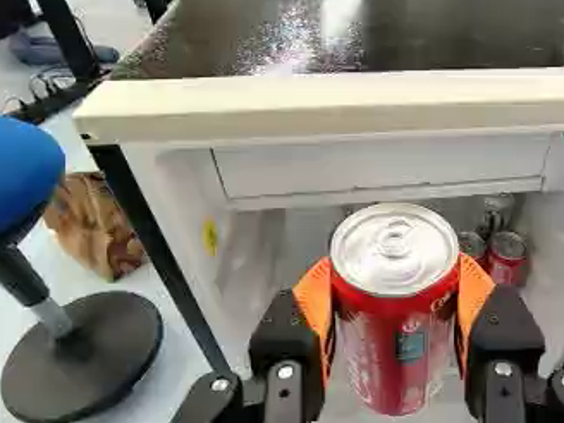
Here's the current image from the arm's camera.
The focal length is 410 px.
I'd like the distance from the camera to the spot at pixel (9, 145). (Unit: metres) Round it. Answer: 0.72 metres
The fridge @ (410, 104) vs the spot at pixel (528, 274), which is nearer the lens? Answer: the fridge @ (410, 104)
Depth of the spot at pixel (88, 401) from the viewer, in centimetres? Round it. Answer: 94 centimetres
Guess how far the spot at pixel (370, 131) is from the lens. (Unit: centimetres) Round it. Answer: 27 centimetres
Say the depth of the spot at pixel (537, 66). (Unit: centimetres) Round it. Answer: 27 centimetres
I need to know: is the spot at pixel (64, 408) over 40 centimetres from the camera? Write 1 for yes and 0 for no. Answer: 1
